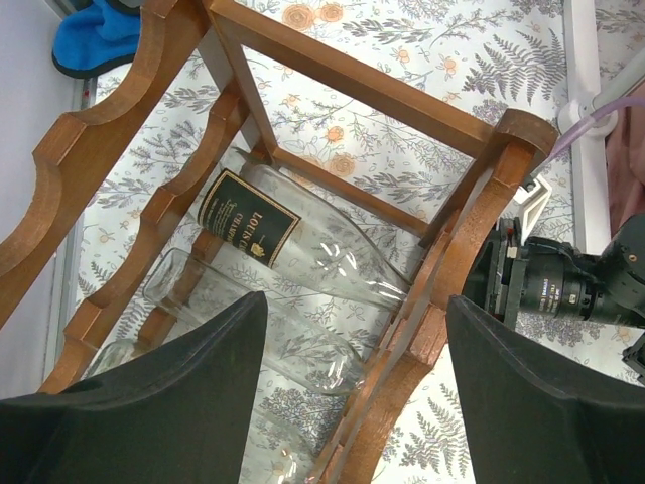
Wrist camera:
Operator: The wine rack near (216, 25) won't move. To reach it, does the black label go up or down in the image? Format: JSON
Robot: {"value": "up"}
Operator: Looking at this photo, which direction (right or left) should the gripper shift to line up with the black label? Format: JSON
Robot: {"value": "left"}
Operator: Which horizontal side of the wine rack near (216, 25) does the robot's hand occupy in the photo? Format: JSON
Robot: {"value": "right"}
